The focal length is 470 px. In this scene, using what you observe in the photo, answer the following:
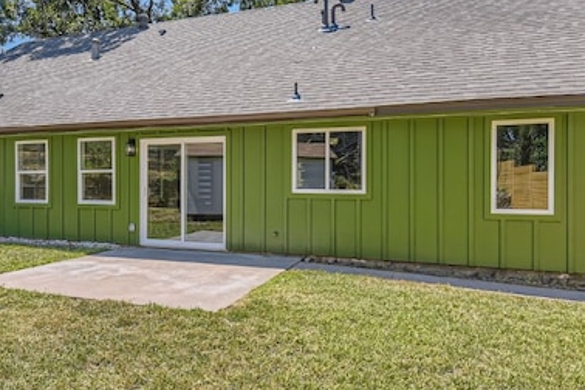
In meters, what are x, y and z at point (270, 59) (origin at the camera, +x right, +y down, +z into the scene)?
(-0.43, -2.56, 8.91)

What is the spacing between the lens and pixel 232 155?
25.1 ft

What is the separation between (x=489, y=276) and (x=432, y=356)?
3287mm

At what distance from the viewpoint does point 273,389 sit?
2.92 m

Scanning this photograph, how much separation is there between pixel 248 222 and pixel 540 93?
446 centimetres

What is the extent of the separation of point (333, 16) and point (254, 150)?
4.02 meters

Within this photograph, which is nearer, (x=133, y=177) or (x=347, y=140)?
(x=347, y=140)

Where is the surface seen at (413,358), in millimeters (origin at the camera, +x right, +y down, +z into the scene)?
(863, 1164, 3416)

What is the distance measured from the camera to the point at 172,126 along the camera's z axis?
25.7 ft

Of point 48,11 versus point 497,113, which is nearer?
point 497,113

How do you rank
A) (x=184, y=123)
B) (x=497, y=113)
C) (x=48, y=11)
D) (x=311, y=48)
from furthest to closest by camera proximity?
(x=48, y=11)
(x=311, y=48)
(x=184, y=123)
(x=497, y=113)

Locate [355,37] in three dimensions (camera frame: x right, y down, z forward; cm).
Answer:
(117, -296, 892)

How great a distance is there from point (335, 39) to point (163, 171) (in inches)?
162

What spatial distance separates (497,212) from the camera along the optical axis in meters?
6.28

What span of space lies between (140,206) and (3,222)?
326 centimetres

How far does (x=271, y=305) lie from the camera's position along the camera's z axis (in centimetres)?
461

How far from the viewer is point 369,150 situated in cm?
686

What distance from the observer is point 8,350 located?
3422 millimetres

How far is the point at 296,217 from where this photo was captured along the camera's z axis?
731 centimetres

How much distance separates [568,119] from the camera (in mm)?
5966

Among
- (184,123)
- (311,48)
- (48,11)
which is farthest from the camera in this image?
(48,11)

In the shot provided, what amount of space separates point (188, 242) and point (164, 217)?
24.3 inches
